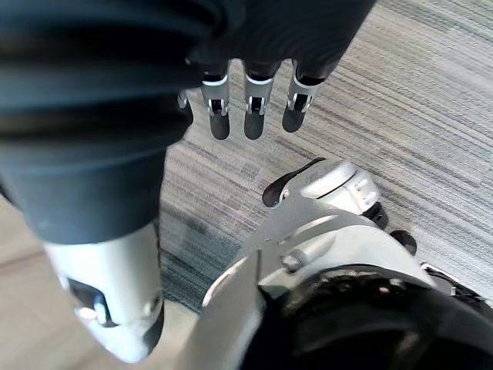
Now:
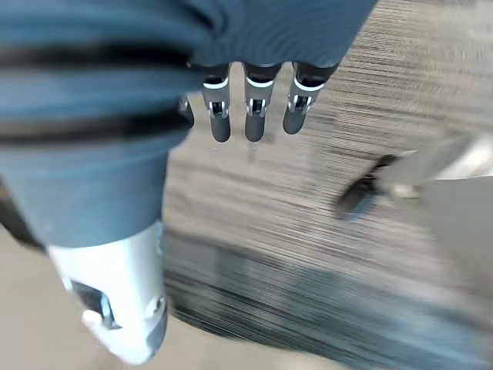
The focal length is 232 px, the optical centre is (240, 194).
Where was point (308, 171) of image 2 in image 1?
[253, 157]
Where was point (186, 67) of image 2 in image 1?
on the gripper
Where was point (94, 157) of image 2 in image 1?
on the gripper
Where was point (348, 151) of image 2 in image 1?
[292, 147]
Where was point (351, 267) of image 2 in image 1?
hidden
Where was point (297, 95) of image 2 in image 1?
on the gripper
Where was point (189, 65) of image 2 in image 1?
on the gripper
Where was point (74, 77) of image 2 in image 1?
on the gripper
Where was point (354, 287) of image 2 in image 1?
hidden
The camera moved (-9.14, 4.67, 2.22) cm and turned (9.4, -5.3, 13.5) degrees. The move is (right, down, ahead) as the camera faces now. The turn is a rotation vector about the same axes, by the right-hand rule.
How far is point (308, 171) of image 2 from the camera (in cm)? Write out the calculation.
Match in image 1: (253, 157)
Lens distortion: small
Without the rotation = (253, 157) rotated by (-9.4, 5.3, -13.5) degrees = (270, 190)
Parallax in x = 270 - 308 = -38 px
Pixels from centre = 270 - 240 = 30 px
Depth = (focal length * move right - pixels from centre * move ahead) / parallax = (232 * (-9.14) - 30 * 2.22) / (-38) = (-2120.48 - 66.6) / (-38) = -2187.08 / (-38) = 57.6 cm
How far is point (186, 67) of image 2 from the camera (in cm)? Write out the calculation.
Match in image 1: it moves with the camera, so can't triangulate
Depth: about 6.1 cm
